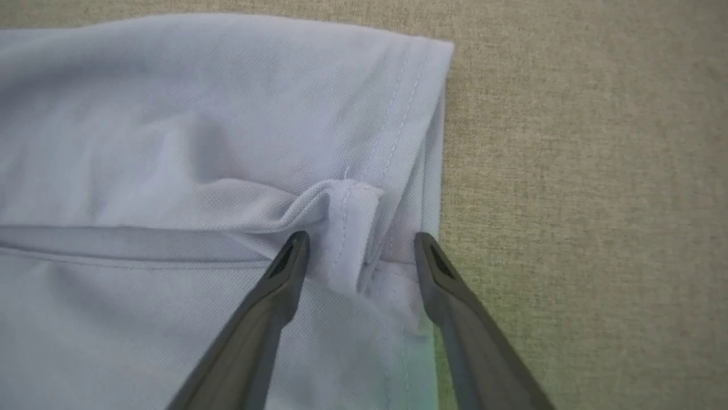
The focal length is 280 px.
Query: What depth would a depth sensor at the camera report for pixel 456,125?
Options: 0.12 m | 0.24 m
Result: 0.12 m
Query: What's the distance to pixel 140,217 from the camera position?
Options: 0.10 m | 0.18 m
Result: 0.10 m
Query: Estimate the real-world distance between pixel 318,81 and pixel 421,22.
Options: 0.12 m | 0.07 m | 0.36 m | 0.21 m
Result: 0.07 m
Query: Relative to the camera, is pixel 421,22 nearer than pixel 318,81?
Options: Yes | No
Result: No
Query: Check whether the distance from the camera to pixel 195,156 is below 0.04 m.
Options: Yes | No
Result: No
Query: camera to pixel 563,393 distance pls
Options: 0.20 m | 0.10 m
Result: 0.10 m
Query: Need depth of pixel 573,208 from the camera.
Options: 0.18 m | 0.11 m
Result: 0.11 m
